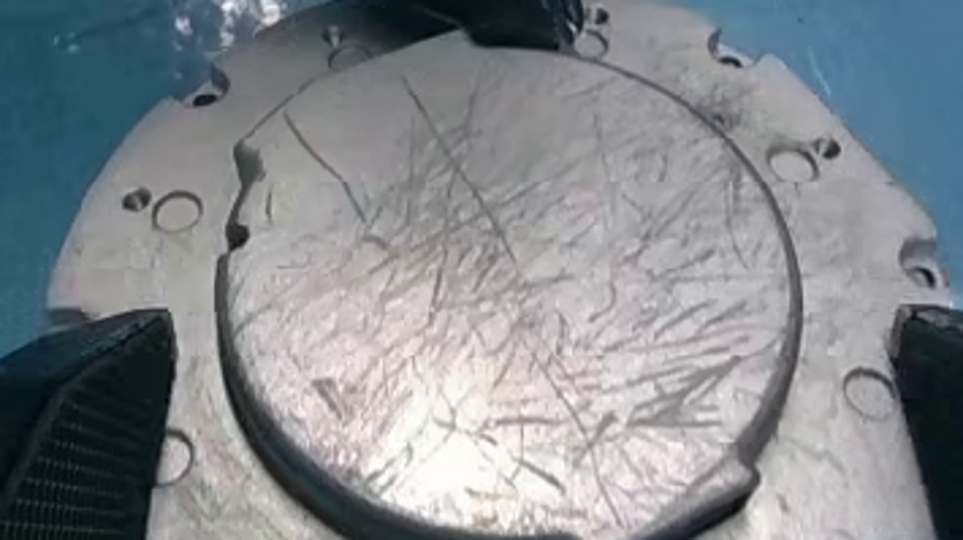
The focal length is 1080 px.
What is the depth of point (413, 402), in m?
0.095
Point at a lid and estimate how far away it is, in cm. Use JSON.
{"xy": [511, 286], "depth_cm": 10.1}
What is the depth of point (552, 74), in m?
0.116
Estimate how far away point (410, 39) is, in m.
0.125
